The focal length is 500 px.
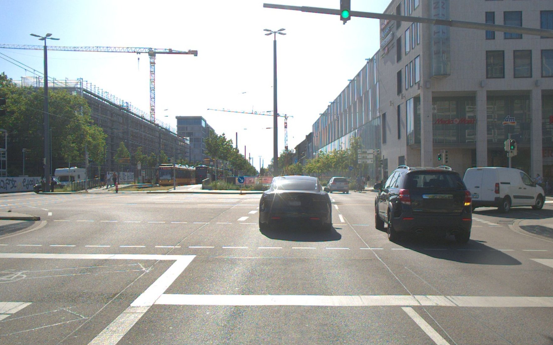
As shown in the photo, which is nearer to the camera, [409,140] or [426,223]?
[426,223]

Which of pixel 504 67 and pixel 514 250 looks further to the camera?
pixel 504 67

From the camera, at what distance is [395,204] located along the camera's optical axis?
1158cm

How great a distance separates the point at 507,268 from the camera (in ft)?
27.2

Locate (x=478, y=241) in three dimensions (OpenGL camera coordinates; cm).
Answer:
(440, -144, -1084)

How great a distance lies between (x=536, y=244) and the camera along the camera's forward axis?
11.3 meters

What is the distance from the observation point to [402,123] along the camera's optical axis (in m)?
54.5

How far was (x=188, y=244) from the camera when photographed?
1080 centimetres

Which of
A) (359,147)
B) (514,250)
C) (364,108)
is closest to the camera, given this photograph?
(514,250)

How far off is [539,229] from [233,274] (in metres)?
10.1

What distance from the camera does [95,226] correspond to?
14235mm

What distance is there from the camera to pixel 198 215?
17988 millimetres

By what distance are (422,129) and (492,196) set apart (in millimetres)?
28379

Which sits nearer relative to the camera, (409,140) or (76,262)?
(76,262)

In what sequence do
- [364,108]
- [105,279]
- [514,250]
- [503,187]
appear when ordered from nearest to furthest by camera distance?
[105,279] → [514,250] → [503,187] → [364,108]

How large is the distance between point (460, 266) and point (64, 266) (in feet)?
21.6

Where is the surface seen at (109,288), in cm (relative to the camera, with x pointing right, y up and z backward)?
(-224, -149, -677)

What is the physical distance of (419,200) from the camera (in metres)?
10.7

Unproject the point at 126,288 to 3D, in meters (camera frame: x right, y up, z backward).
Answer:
(-2.05, -1.51, -6.91)

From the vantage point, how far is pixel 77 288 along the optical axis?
676 cm

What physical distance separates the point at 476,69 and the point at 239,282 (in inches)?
1797

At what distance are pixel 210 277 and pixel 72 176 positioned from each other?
2487 inches

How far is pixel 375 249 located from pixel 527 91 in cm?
4483
